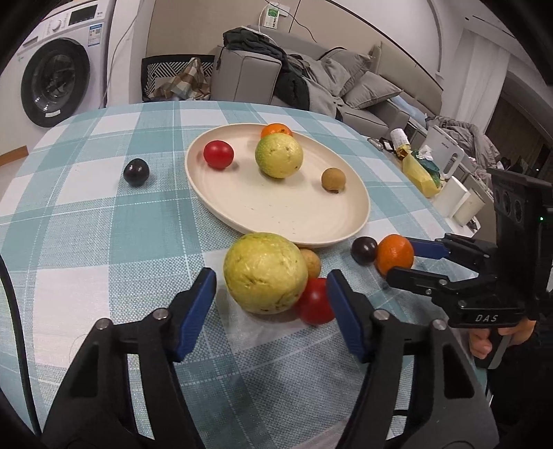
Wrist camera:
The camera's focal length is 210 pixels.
Estimate how far from the lens the spot at pixel (289, 145) is. Tell me briefly.
=> It's roughly 8.9 inches from the lens.
what's the gap in depth from the spot at pixel (269, 305) to the spot at pixel (315, 283)
Tell me briefly.
=> Around 1.1 inches, I think.
What's the as-the-crow-flies distance from the spot at pixel (430, 283) to the spot at pixel (167, 267)? Tell me briefly.
=> That's roughly 7.9 inches.
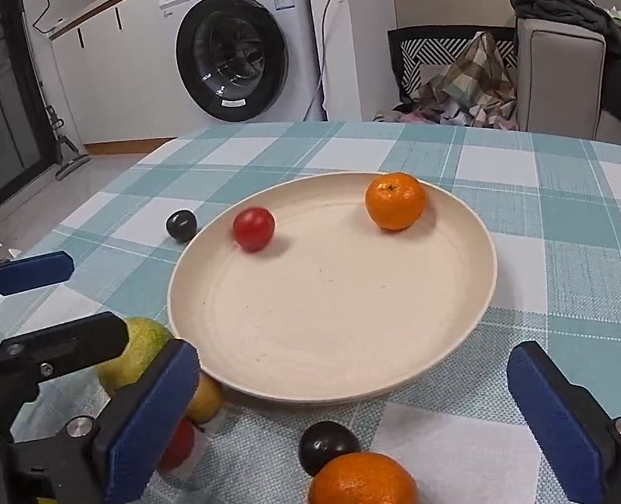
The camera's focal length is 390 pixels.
Estimate how far from the lens the spot at pixel (186, 487) is. Tell me briefly.
=> It's roughly 6.0 inches from the lens.
what's the gap in depth from the spot at pixel (326, 324) to the spot at pixel (255, 162)
Tell me briefly.
=> Around 8.4 inches, I think.
What's the as-the-crow-flies distance from the spot at pixel (186, 487) to the spot at pixel (471, 418)? Tell me briefly.
=> That's roughly 5.5 inches.
